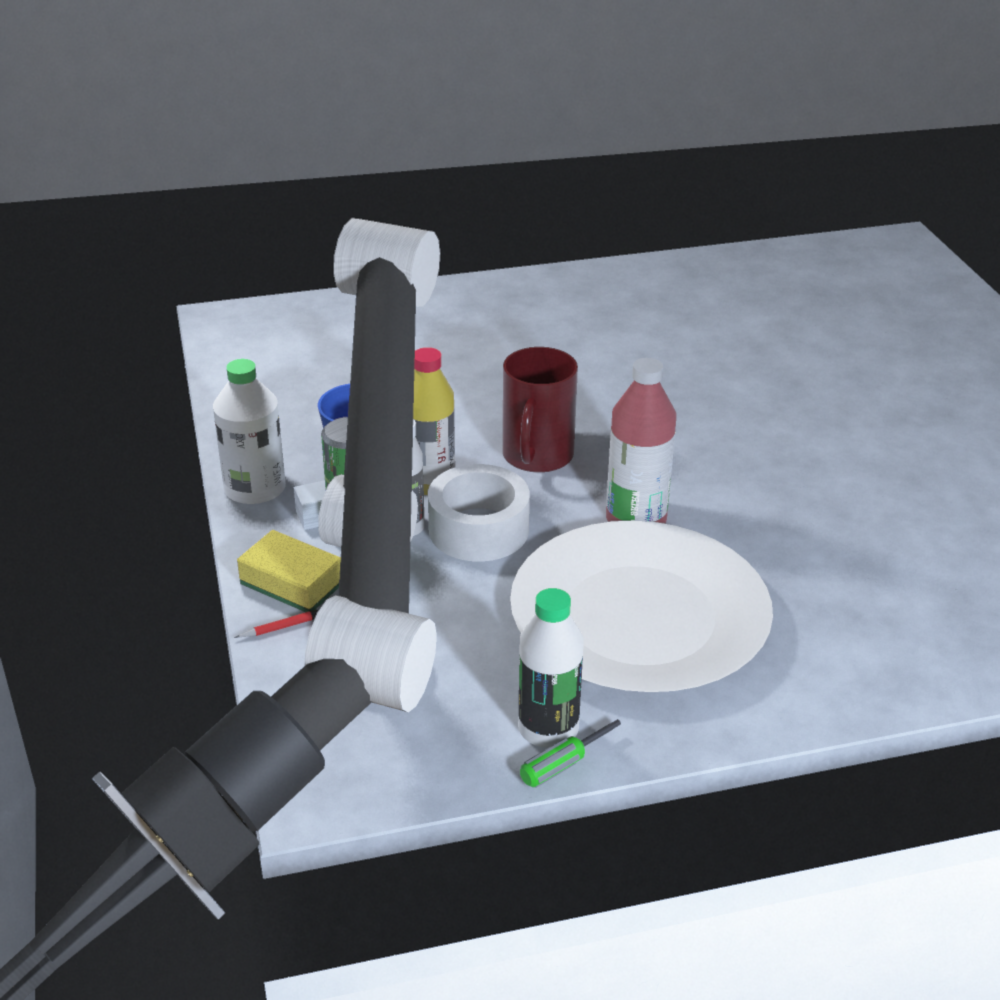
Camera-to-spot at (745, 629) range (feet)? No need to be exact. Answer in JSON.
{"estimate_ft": 5}
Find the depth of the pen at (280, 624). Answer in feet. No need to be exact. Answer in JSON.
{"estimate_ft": 5}
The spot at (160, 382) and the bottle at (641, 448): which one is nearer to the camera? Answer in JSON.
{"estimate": "bottle at (641, 448)"}
